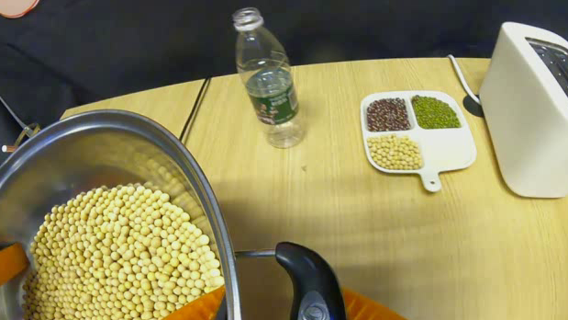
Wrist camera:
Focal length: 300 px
Estimate the camera's range to the point at x=188, y=257.

around 7.0 inches

Need depth of the point at x=161, y=178 from the camera.

around 7.8 inches

I'd like to know the distance between the point at x=44, y=142 and the point at x=75, y=183.

around 2.0 inches

If I drew a straight line from the point at x=45, y=220 to the point at x=161, y=178, how long would it be?

around 5.7 inches

Is it the case that the point at x=45, y=220 lies farther from the camera than the point at x=133, y=297? Yes or no?

yes

